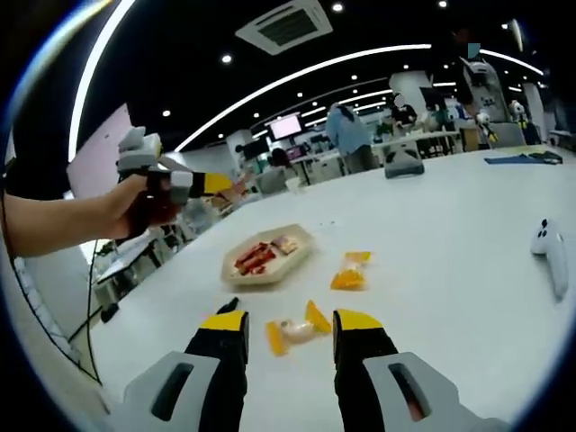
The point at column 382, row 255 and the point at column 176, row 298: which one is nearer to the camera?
The point at column 382, row 255
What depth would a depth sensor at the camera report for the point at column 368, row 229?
37.6 cm
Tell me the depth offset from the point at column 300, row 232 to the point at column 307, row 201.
34.1 cm
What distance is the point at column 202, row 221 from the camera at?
209.3 cm
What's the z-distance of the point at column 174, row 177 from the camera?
21.3 cm
